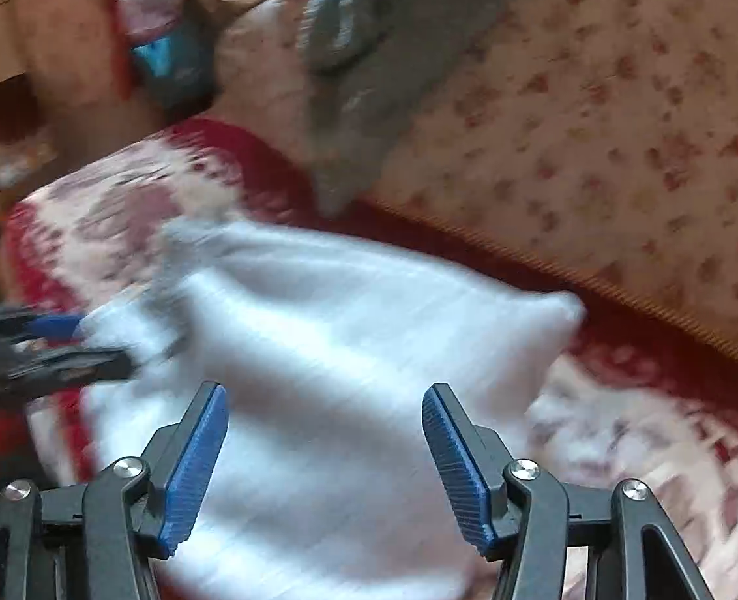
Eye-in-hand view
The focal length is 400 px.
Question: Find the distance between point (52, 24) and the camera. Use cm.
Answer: 86.0

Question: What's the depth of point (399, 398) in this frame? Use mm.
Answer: 161

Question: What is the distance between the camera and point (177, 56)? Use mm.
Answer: 820

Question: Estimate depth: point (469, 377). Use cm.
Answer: 17.8

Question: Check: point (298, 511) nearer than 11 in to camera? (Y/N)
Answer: Y

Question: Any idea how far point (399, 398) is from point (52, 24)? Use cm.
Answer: 172.6

